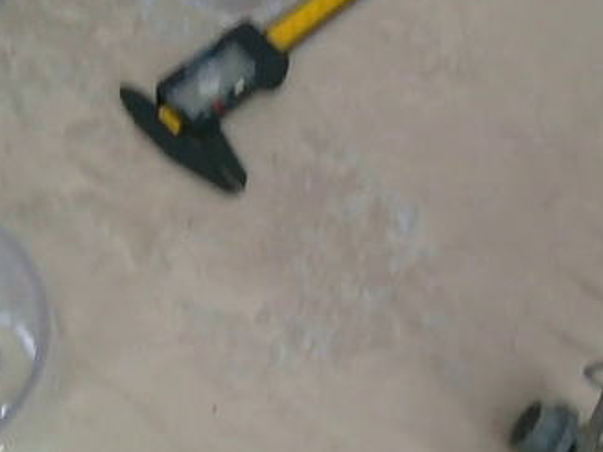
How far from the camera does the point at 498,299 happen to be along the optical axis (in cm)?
34.7

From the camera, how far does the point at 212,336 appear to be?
1.039ft

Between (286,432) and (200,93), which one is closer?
(286,432)

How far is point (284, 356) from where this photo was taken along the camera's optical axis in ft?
1.043

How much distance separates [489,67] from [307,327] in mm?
177

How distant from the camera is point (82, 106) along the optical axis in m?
0.346

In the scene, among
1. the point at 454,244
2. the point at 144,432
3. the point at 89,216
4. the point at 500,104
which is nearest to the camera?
the point at 144,432

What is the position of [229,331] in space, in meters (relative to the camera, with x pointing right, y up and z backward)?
(-0.031, -0.047, -0.319)

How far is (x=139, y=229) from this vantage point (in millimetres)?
330

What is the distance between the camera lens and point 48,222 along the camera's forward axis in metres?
0.325

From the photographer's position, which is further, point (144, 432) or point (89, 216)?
point (89, 216)

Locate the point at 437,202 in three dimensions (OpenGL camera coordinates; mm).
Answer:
(69, 12, -358)

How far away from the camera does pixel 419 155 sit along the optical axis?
1.197 ft

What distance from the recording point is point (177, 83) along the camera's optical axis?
1.116 ft

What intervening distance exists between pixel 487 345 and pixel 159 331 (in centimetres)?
15.3

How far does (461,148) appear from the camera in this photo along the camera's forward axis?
370mm

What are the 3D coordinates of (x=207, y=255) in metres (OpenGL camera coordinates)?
(-0.042, -0.014, -0.330)

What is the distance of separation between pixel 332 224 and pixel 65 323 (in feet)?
0.419

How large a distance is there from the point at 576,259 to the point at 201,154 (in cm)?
19.5

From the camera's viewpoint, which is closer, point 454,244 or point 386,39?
point 454,244

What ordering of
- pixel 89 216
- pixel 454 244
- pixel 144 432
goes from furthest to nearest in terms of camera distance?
pixel 454 244 > pixel 89 216 > pixel 144 432

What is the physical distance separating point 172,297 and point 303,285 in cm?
5.9

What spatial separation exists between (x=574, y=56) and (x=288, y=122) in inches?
6.71
